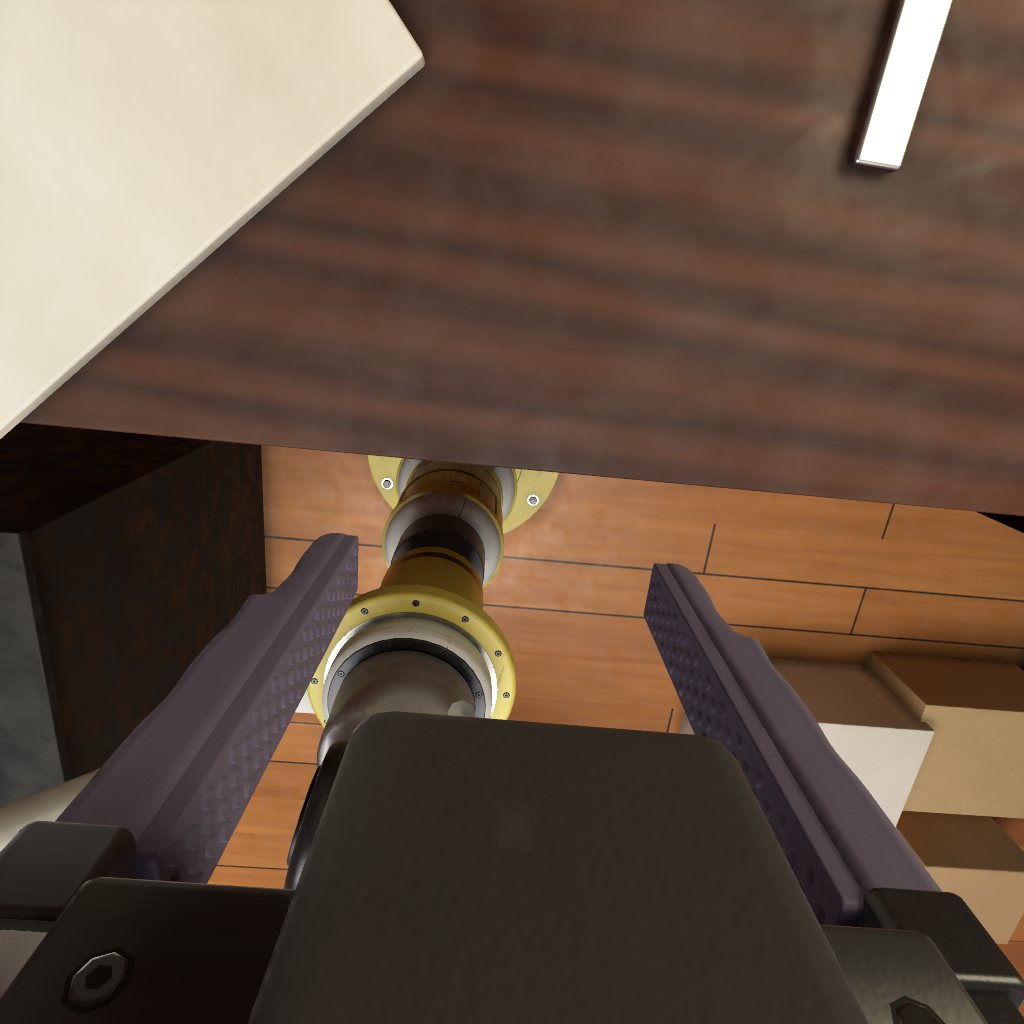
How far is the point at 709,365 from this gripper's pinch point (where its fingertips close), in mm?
188

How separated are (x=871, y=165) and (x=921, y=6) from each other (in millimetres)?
57

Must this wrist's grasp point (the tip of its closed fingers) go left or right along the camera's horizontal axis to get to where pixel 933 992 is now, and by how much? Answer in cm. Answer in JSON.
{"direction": "right", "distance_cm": 3.9}

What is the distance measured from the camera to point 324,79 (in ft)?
0.803

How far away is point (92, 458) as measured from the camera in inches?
35.62

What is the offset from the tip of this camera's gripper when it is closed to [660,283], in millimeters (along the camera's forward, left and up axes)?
(117, -73, 126)

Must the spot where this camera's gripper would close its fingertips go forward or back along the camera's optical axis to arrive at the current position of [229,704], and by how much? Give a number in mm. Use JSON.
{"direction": "back", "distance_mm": 74}

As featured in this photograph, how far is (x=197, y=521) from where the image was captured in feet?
3.400

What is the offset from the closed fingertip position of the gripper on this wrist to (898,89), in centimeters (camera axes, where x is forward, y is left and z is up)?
(8.6, -16.5, 19.6)

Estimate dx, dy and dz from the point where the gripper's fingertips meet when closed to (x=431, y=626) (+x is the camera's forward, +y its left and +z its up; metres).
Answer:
(0.303, 0.061, -0.072)

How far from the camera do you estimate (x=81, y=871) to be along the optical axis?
63 mm

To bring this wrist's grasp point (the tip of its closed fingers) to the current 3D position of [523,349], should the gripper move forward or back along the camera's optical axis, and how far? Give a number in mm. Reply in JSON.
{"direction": "forward", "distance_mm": 126}

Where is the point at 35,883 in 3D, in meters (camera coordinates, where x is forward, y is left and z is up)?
(0.061, 0.049, -0.038)

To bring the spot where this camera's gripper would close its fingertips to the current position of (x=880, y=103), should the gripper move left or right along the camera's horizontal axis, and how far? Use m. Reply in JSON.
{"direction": "right", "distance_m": 0.159}

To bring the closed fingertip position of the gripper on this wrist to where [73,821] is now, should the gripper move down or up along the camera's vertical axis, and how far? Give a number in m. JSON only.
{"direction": "down", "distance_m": 0.019}

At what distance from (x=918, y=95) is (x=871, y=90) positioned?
1.9 cm

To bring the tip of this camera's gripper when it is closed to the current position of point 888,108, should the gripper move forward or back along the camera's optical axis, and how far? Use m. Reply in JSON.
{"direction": "forward", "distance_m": 0.088}

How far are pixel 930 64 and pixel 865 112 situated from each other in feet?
0.092

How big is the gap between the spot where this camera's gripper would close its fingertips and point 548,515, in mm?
1223

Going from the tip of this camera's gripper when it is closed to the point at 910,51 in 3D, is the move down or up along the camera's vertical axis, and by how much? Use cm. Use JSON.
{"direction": "up", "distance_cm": 20.9}
